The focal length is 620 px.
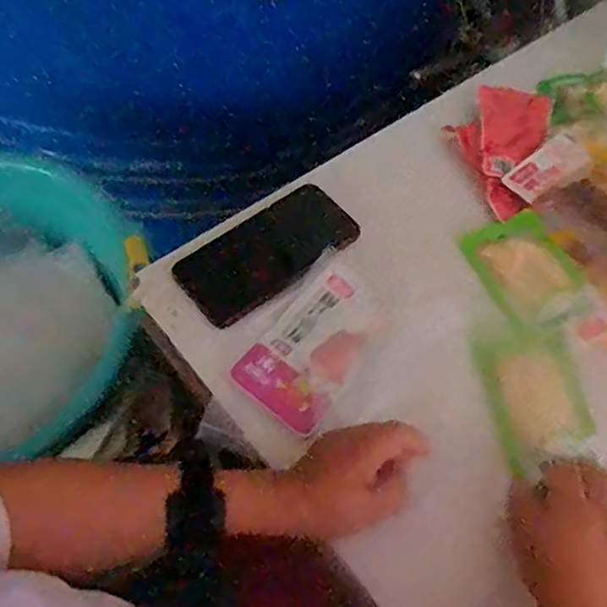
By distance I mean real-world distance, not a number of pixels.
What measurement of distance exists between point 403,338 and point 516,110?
293 mm

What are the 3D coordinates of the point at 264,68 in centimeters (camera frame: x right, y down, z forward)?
(-5.1, -30.6, 80.2)

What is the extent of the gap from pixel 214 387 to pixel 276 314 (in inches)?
3.23

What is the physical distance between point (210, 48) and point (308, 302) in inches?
15.88

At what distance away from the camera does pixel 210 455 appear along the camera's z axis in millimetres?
450

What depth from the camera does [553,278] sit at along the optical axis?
0.553m

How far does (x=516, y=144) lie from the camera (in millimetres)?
613

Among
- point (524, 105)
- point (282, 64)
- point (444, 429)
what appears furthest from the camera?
point (282, 64)

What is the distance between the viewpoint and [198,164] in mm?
880

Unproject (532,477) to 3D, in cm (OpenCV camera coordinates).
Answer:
(16.9, 12.8, 45.6)

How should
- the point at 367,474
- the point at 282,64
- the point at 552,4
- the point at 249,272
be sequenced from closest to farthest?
the point at 367,474, the point at 249,272, the point at 282,64, the point at 552,4

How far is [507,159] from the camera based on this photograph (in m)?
0.603

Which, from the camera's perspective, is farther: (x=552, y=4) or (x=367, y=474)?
(x=552, y=4)

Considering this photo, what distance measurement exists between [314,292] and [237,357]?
0.283 ft

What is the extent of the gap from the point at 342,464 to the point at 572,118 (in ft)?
1.472

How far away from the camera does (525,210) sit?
0.576 metres

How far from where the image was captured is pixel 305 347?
0.509 metres

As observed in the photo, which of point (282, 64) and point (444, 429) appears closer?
point (444, 429)

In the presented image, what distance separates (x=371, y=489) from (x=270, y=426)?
9.9 centimetres

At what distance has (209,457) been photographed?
44.9 cm

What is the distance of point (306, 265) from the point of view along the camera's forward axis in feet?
1.785

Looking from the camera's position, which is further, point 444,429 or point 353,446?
point 444,429

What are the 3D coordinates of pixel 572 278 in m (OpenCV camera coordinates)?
(0.240, -0.022, 0.551)
